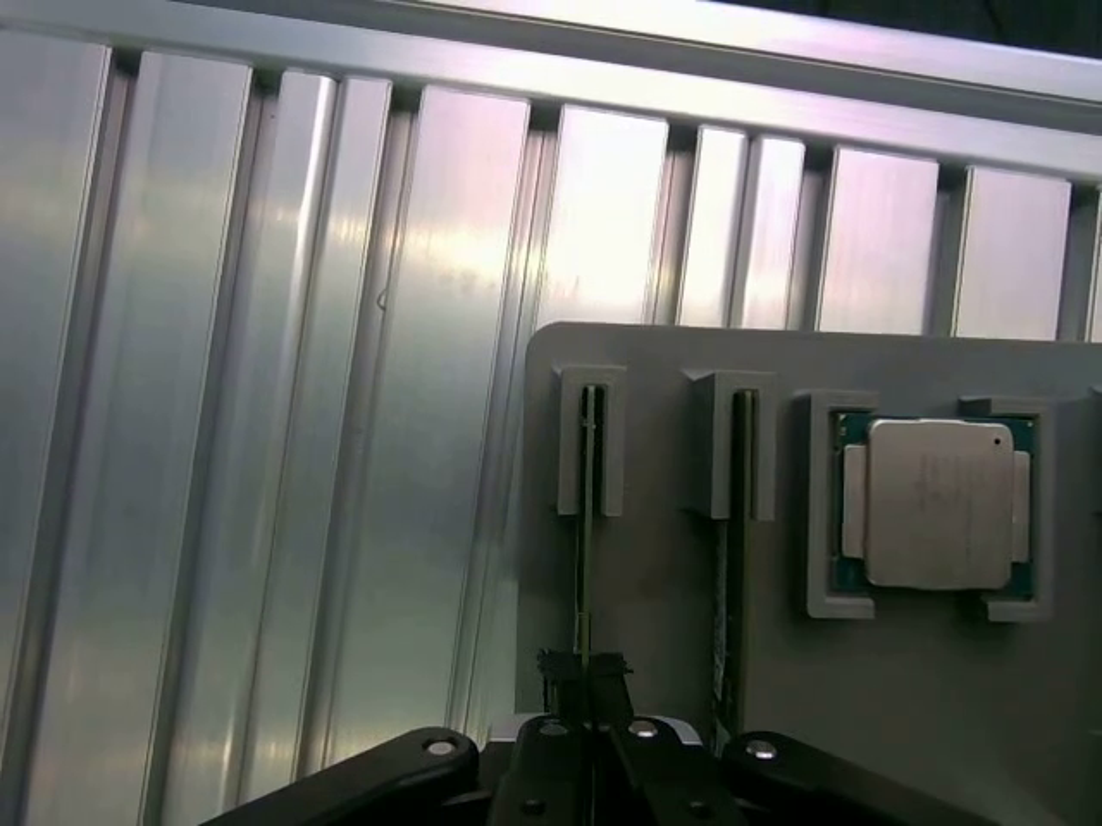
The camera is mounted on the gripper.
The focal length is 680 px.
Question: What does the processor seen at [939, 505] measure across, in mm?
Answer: 51mm

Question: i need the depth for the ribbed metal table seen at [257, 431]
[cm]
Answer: 18.6cm

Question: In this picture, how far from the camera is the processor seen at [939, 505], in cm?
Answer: 17.2cm

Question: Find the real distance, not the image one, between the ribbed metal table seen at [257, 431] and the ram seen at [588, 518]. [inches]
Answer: 3.7in

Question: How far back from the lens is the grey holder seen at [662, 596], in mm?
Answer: 182mm

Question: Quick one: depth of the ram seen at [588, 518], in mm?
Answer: 163mm

